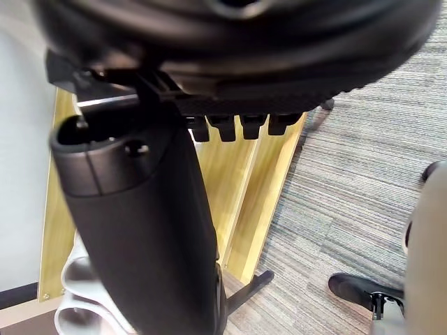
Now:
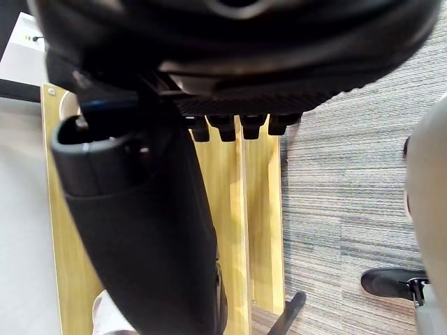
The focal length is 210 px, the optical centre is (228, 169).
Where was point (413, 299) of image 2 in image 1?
[373, 310]
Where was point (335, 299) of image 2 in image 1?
[300, 287]
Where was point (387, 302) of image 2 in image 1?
[346, 305]
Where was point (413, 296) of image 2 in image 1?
[373, 307]
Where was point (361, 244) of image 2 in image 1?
[342, 248]
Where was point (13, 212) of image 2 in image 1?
[18, 114]
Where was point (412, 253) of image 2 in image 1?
[387, 272]
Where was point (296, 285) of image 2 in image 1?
[268, 264]
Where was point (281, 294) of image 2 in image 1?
[252, 268]
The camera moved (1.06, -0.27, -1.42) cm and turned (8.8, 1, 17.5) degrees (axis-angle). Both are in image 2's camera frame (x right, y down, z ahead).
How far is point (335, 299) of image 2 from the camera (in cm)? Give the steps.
Match in image 1: (300, 287)
Lens distortion: small
Corrected for the turn = (300, 287) rotated by (-8.8, -1, -17.5) degrees = (343, 302)
Parallax in x = 343 - 335 = 8 px, too small to triangulate
Estimated depth ≈ 57.6 cm
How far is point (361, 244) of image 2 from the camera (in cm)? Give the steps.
Match in image 1: (342, 248)
Lens distortion: small
Corrected for the turn = (342, 248) rotated by (-8.8, -1, -17.5) degrees = (368, 245)
Parallax in x = 368 - 361 = 7 px, too small to triangulate
Estimated depth ≈ 53.7 cm
